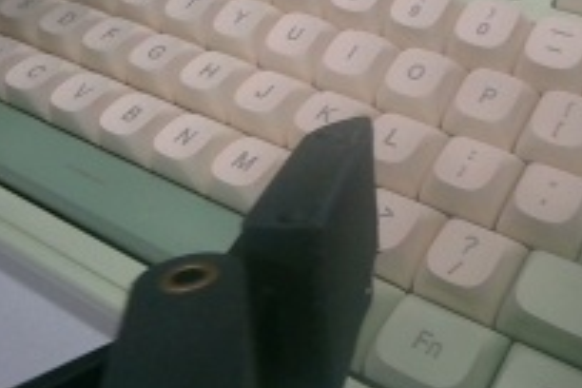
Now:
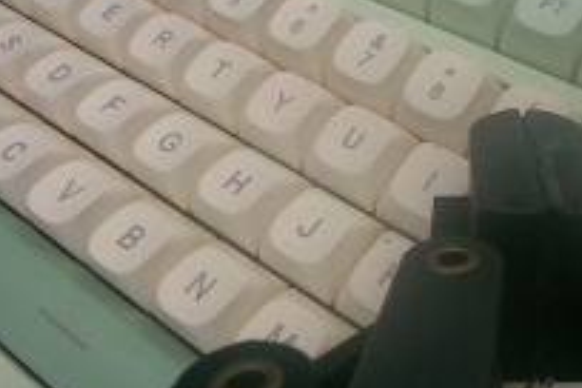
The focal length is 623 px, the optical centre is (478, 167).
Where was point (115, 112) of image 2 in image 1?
[112, 39]
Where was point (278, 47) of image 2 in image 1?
out of view
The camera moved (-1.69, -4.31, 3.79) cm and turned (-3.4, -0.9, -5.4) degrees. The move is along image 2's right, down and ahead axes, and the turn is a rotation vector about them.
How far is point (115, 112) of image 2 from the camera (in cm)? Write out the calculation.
Same point in image 1: (112, 39)
Lens distortion: small
With the camera's turn undone = (112, 39) rotated by (3.4, 0.9, 5.4) degrees = (135, -33)
Disparity in y = -33 - 112 = -145 px
Pixels from centre = -33 - 167 = -200 px
Depth = (focal length * move down - pixels from centre * move ahead) / disparity = (623 * (-4.31) - (-200) * 3.79) / (-145) = (-2685.13 - (-758)) / (-145) = -1927.13 / (-145) = 13.3 cm
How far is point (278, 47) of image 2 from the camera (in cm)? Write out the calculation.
Same point in image 1: out of view, so can't triangulate
Estimated depth: about 13.6 cm
